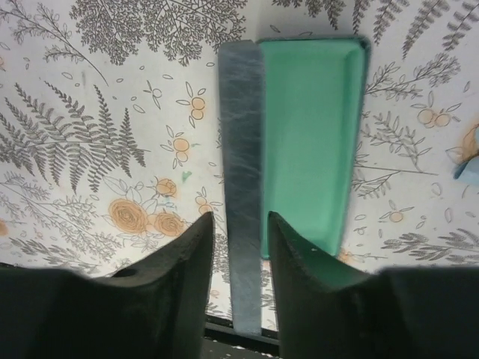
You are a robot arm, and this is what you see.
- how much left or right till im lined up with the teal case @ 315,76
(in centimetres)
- 4.8 cm to the right
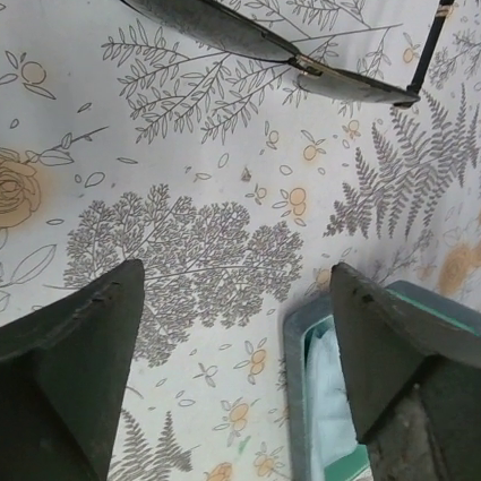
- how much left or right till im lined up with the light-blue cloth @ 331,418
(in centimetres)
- 6.4 cm to the right
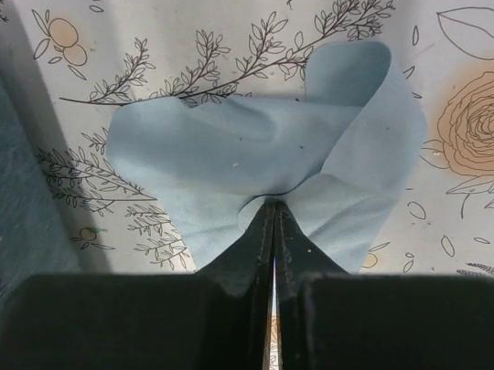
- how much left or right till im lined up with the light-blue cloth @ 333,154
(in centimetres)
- 2.2 cm to the right
